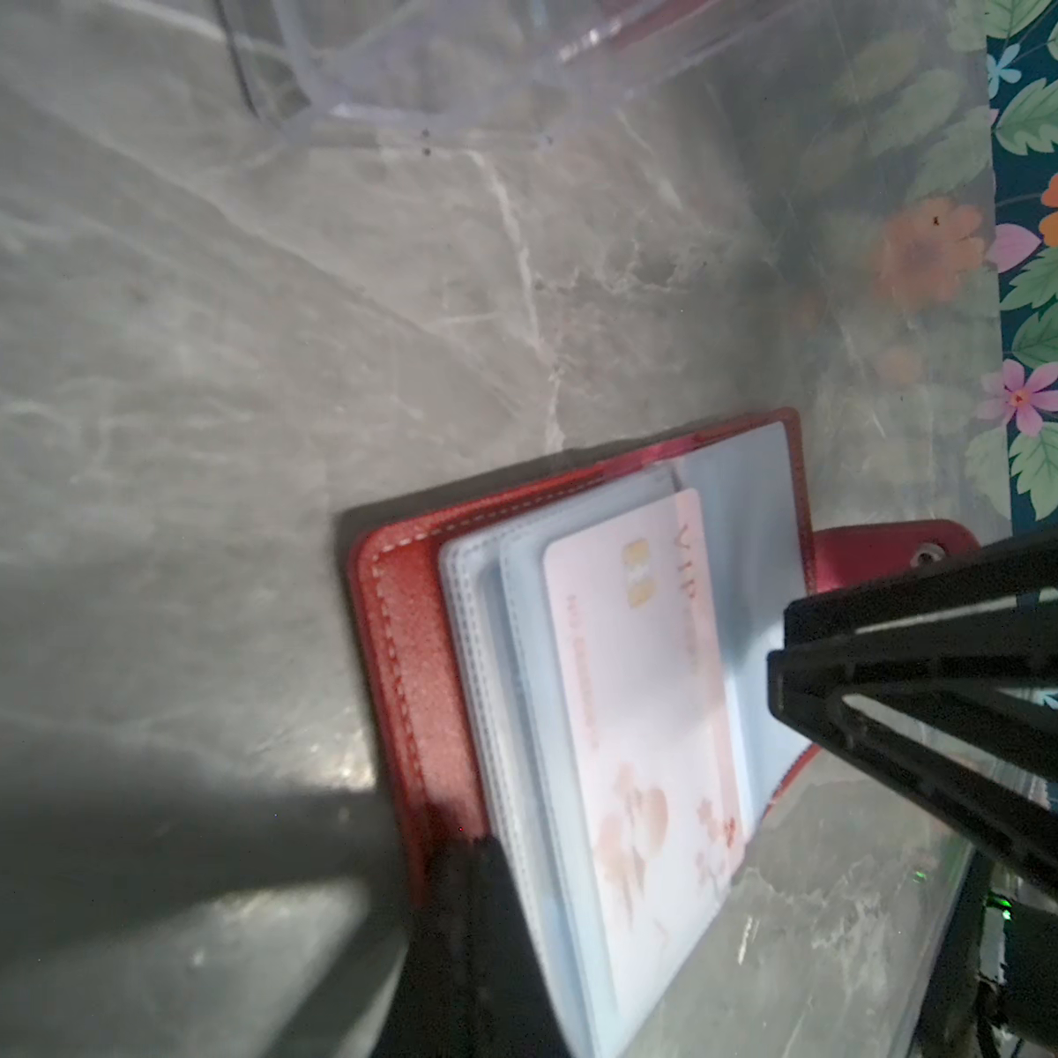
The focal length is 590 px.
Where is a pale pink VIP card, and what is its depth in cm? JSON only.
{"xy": [628, 570], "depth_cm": 12.0}
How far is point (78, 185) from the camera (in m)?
0.068
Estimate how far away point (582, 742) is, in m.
0.111
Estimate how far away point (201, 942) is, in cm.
7.5
